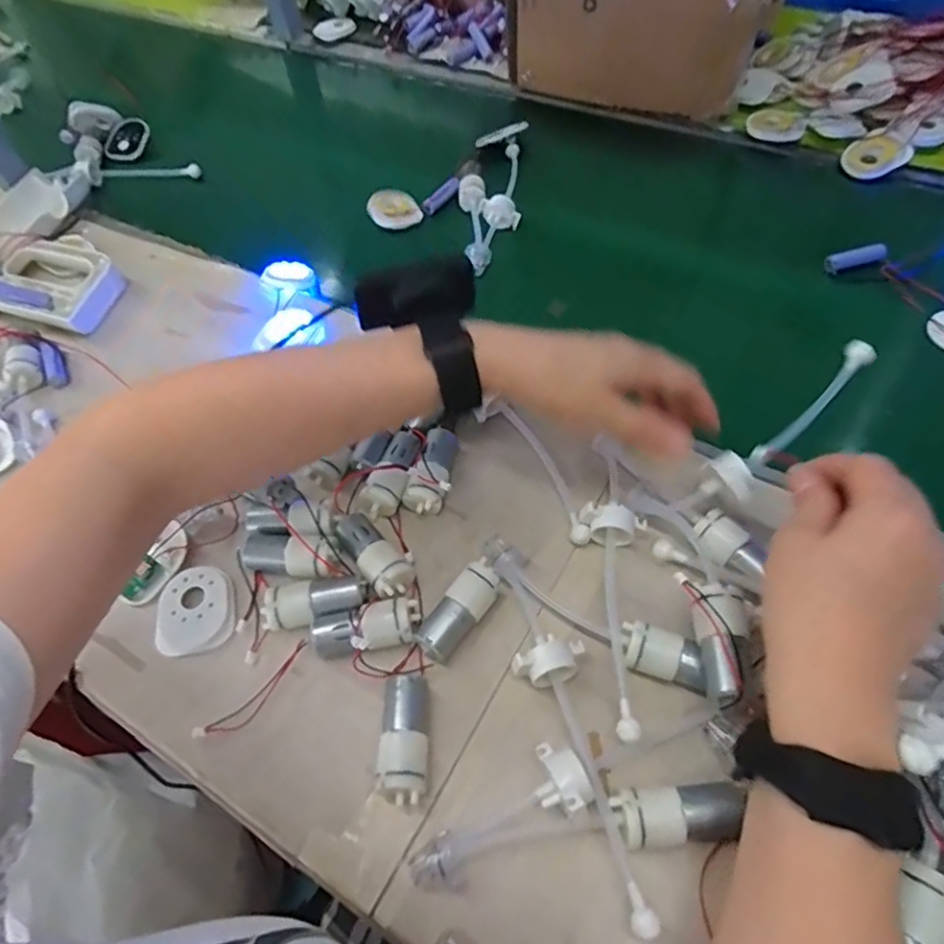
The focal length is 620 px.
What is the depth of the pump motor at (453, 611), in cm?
37.4
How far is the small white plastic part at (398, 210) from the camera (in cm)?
62.6
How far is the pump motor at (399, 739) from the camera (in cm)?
33.6
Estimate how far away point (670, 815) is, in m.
0.291
